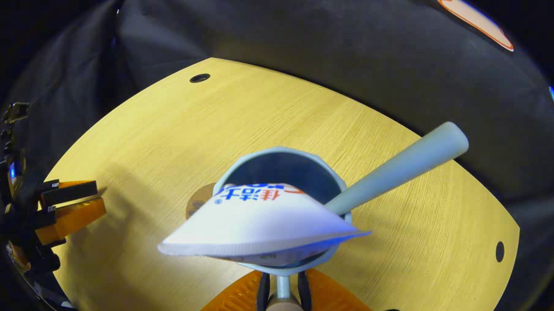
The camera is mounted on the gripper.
Input: If I drew a straight line from the spot at <158, 213> to the spot at <382, 275>, how long would it be, in mm?
Output: 280 mm.
Input: If I drew a straight line from the spot at <423, 300> to the spot at <288, 51>, how long would it be, in mm?
Output: 477 mm.
Input: If I drew a straight line from the spot at <383, 98> to the spot at <134, 139>, how long would it be, in mm?
Output: 458 mm.
Input: Out of the spot at <383, 98> and the spot at <158, 213>, which one is the farther away?
Output: The spot at <383, 98>.
Input: So is the spot at <134, 139> further from the camera than 500 mm, would you say? (yes/no)
Output: No.
Input: Out of the spot at <151, 166> and the spot at <288, 51>, which one is the farther away?
Output: The spot at <288, 51>.
Input: Estimate the distance from the camera to the spot at <423, 300>. [mm]
Output: 110 mm.
